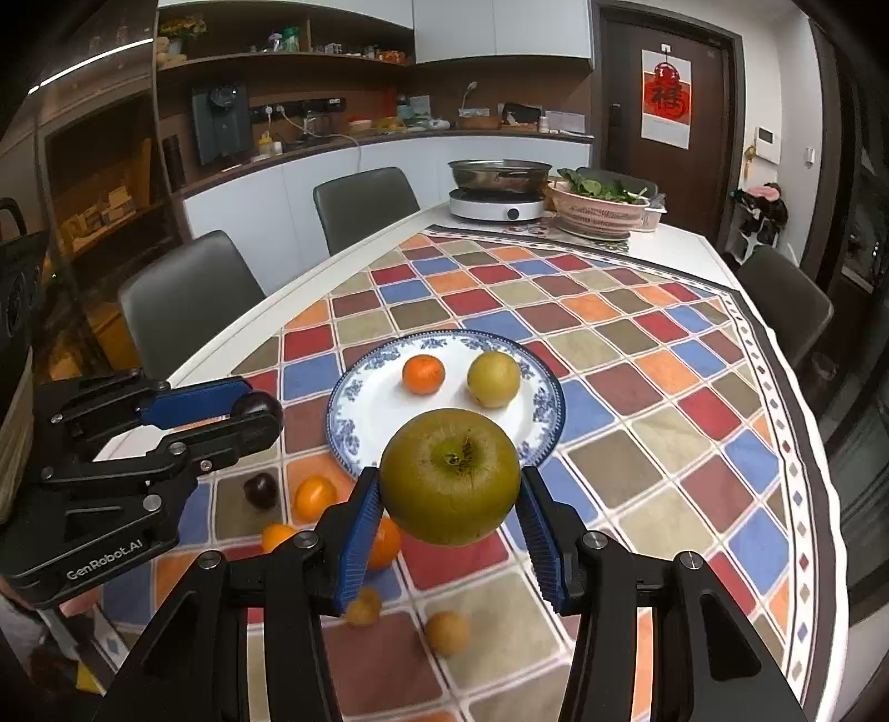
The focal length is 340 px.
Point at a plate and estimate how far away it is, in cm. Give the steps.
Location: (368, 407)
Edge pixels: (328, 408), (562, 392)
Apparent span = √((562 − 328)² + (408 − 392)²) = 235 px
Real span ≈ 21.7 cm
Distance = focal length × real span ÷ apparent span = 340 × 21.7 ÷ 235 = 31.4 cm
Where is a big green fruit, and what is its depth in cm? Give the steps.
Location: (449, 470)
Edge pixels: (379, 477), (519, 477)
Apparent span = 519 − 379 = 140 px
Real span ≈ 4.4 cm
Distance = focal length × real span ÷ apparent span = 340 × 4.4 ÷ 140 = 10.7 cm
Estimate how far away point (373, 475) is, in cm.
10.6
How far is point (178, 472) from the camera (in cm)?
8.6
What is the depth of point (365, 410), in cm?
31.0
